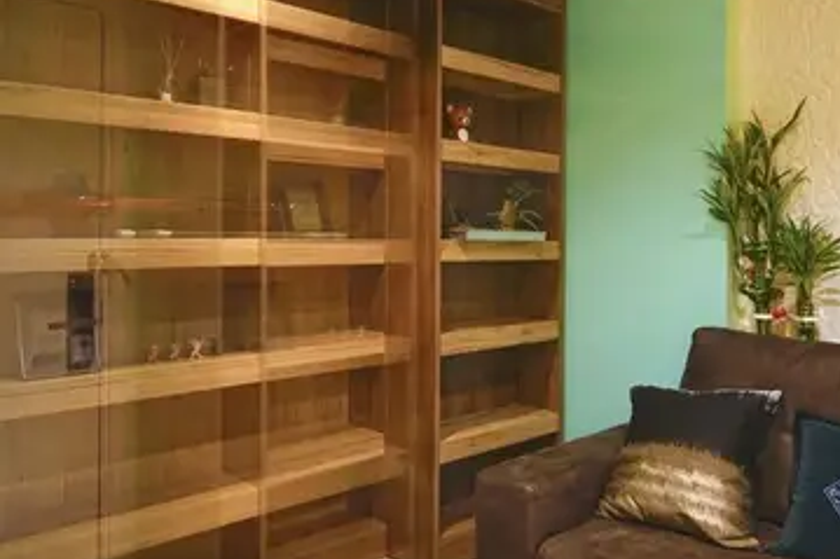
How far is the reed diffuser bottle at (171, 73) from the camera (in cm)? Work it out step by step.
Opposite edges: (174, 36), (164, 102)
True span ≈ 22.3 cm
Span in pixels = √((174 − 164)² + (102 − 36)²) = 67 px
Focal length ≈ 760 px
Depth = focal length × true span ÷ span in pixels = 760 × 22.3 ÷ 67 = 253.0 cm
